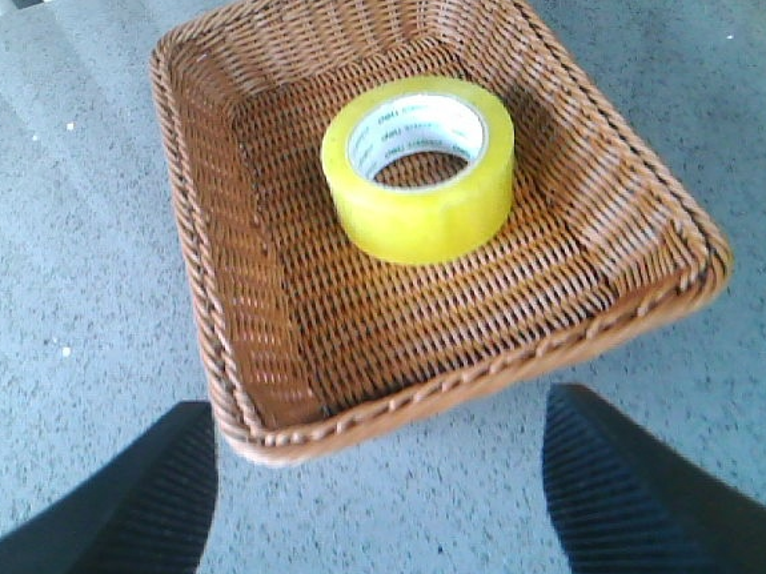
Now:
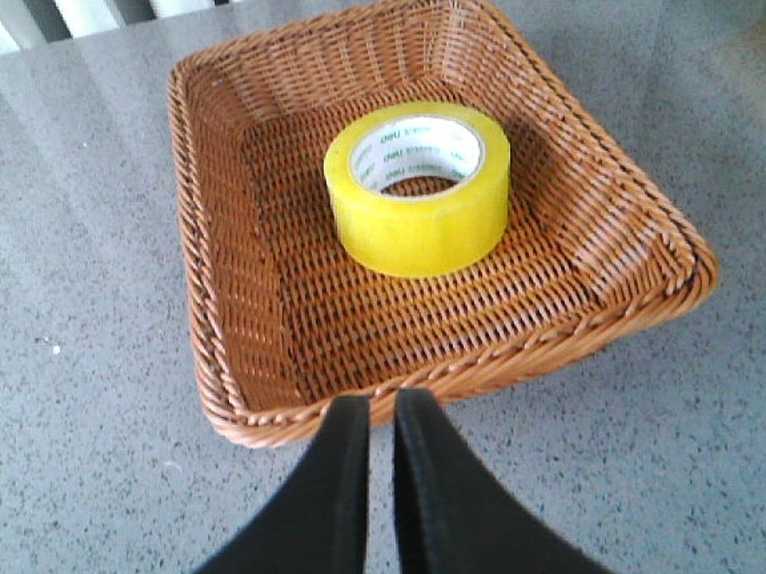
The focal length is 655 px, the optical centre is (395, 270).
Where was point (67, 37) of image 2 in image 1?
[37, 2]
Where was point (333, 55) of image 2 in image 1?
[321, 20]
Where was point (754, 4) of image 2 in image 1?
out of view
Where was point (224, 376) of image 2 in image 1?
[237, 393]
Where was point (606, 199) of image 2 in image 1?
[615, 179]
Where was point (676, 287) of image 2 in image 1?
[689, 280]
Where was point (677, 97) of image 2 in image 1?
[684, 47]
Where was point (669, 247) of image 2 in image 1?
[681, 235]
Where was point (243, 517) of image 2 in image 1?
[266, 514]
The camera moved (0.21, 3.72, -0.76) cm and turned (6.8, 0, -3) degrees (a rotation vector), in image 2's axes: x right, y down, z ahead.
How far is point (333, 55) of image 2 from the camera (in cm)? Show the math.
In image 1: (321, 20)
Lens distortion: small
With the camera's turn undone = (321, 20) rotated by (-6.8, 0, 3) degrees = (334, 102)
Disparity in y = 102 − 55 = 47 px
Pixels from centre = 102 − 270 = -168 px
Depth = (focal length × move down − pixels from centre × move ahead) ÷ disparity = (655 × 3.72 − (-168) × (-0.76)) ÷ 47 = (2436.6 − 127.68) ÷ 47 = 2308.92 ÷ 47 = 49.1 cm
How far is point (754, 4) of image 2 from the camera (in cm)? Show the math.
In image 1: out of view, so can't triangulate
Depth ≈ 54.8 cm
